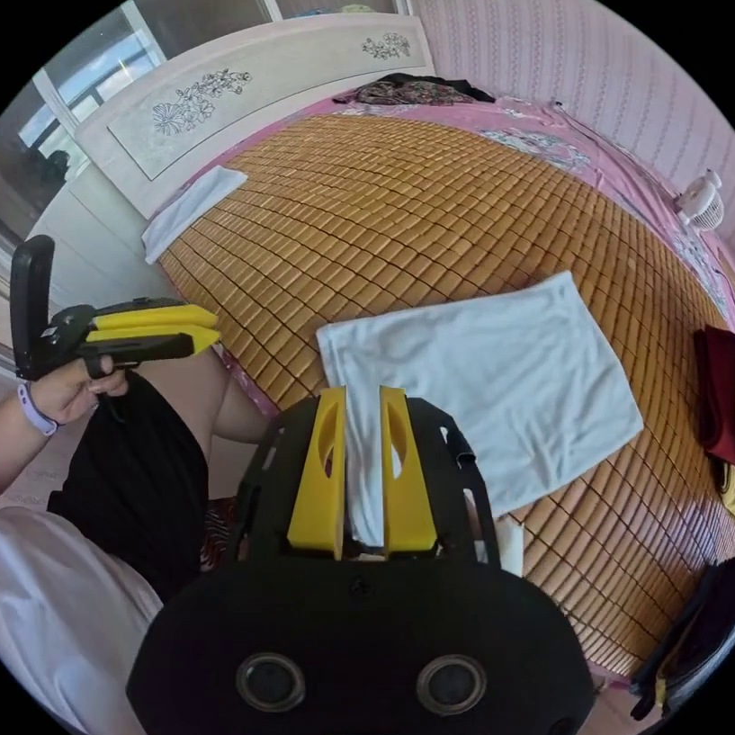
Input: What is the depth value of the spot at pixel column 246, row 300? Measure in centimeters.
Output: The camera is 37.3cm from the spot at pixel column 246, row 300.
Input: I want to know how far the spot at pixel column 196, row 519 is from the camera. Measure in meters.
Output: Looks like 0.270m.
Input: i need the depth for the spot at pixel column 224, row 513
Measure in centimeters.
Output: Maybe 38.1cm.
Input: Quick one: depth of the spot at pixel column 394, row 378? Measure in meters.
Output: The camera is 0.288m from the spot at pixel column 394, row 378.
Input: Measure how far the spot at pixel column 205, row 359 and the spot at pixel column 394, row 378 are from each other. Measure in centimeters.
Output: Best guess: 33.1cm.
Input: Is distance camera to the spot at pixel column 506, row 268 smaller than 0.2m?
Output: no
